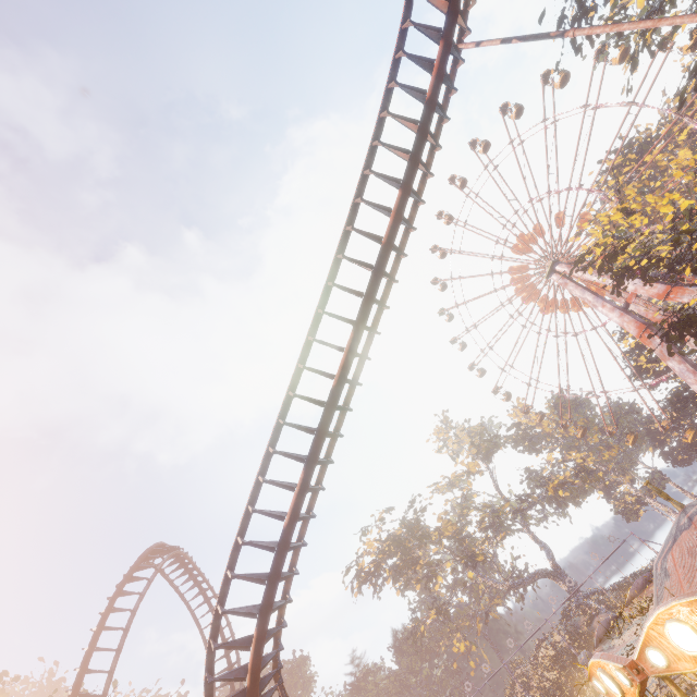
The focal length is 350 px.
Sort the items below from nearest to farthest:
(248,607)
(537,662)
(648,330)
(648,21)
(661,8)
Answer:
(648,21), (248,607), (661,8), (648,330), (537,662)

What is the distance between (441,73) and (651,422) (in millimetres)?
75561

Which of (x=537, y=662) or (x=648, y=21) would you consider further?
(x=537, y=662)

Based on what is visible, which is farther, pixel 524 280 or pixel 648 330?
pixel 524 280

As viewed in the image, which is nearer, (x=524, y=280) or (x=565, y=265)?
(x=565, y=265)

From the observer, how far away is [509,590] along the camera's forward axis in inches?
1982

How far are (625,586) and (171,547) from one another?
5005 cm

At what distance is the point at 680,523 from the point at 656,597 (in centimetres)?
158

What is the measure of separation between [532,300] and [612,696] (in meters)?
48.7

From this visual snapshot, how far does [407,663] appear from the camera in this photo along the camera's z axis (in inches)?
2486

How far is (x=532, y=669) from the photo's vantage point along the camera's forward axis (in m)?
42.8

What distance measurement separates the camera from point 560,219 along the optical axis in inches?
1682

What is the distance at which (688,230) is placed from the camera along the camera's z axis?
18469mm

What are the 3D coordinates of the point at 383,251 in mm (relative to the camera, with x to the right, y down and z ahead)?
(1068, -2941, 10516)

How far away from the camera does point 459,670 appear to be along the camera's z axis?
64.2 m

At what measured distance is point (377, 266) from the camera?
10547 mm

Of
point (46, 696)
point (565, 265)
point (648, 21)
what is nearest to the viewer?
point (648, 21)

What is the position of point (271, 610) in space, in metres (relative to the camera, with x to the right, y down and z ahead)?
(-2.23, 7.60, 10.11)

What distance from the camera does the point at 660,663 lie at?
16.2ft

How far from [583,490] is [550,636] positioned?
2948 centimetres

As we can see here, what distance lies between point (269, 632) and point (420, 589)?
253 ft

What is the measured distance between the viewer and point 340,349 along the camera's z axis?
35.3ft

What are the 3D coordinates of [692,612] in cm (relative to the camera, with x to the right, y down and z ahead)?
(462, 355, 469)
